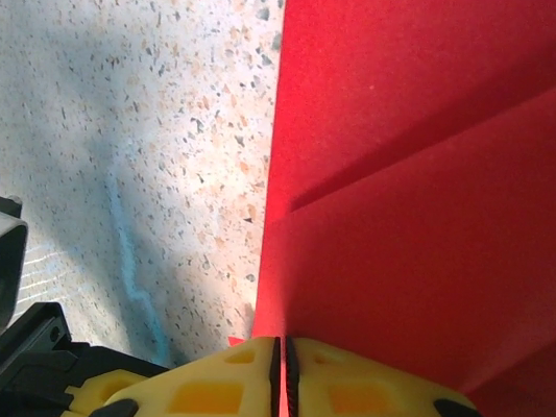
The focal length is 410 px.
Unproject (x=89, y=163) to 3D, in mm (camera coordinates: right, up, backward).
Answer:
(-82, 20, -177)

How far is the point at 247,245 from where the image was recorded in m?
0.11

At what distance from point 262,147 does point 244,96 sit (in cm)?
1.3

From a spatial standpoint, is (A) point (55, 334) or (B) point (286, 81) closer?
(B) point (286, 81)

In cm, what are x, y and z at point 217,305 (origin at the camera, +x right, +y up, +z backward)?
(-1.9, -3.1, -13.0)

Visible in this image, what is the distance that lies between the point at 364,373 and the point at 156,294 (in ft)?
0.36

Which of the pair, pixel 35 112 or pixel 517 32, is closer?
pixel 517 32

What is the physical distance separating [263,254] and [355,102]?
0.05 metres

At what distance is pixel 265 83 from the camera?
0.09 meters

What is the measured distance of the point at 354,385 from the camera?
0.227 ft

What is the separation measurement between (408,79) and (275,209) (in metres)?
0.04

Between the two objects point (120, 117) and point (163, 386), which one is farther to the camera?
point (120, 117)

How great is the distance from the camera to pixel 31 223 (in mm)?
288

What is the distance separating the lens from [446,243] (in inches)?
2.59

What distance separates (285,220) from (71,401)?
94 mm

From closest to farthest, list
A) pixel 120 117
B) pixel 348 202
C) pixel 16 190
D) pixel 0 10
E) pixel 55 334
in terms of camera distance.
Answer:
pixel 348 202 → pixel 120 117 → pixel 55 334 → pixel 0 10 → pixel 16 190

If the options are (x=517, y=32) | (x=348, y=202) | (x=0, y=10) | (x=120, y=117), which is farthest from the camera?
(x=0, y=10)

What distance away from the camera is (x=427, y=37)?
0.06 metres

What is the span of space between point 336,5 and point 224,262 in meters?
0.08

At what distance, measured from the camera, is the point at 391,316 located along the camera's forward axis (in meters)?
0.08

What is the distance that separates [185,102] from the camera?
0.11 m

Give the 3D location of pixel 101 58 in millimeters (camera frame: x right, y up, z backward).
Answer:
(-63, 53, -144)

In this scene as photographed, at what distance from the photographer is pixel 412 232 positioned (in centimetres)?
6.9
